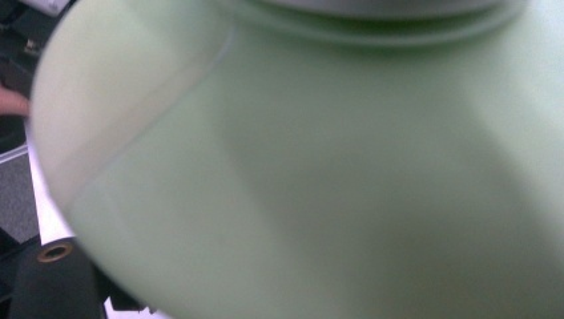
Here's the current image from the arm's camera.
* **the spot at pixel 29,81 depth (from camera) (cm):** 24.4
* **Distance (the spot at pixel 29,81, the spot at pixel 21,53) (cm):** 2.2
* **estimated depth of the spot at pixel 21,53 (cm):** 23.7
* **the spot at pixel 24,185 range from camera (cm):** 104.1
